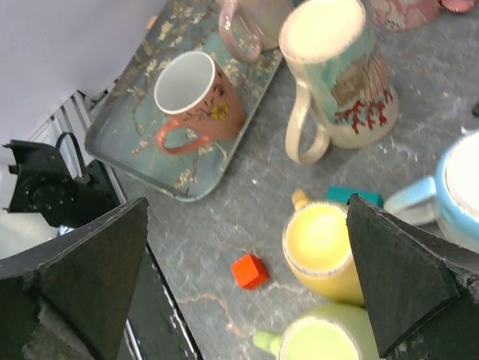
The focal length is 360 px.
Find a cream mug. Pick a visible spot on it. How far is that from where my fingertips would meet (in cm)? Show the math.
Where the fingertips would meet: at (246, 204), depth ≈ 15.0 cm
Cream mug: at (335, 60), depth ≈ 27.9 cm
Forward = object depth - fingertip depth = 27.9 - 15.0 = 12.9 cm
Right of the fingertips ≈ 6.9 cm
Down from the fingertips ≈ -9.9 cm
Straight-line distance = √(forward² + right² + down²) = √(12.9² + 6.9² + (-9.9)²) = 17.7 cm
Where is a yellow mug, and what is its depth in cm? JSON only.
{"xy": [318, 255], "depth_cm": 25.3}
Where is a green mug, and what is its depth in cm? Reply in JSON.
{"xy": [330, 333], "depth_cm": 22.9}
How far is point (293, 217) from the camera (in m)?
0.272
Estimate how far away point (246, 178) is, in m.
0.434
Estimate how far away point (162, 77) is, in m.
0.413
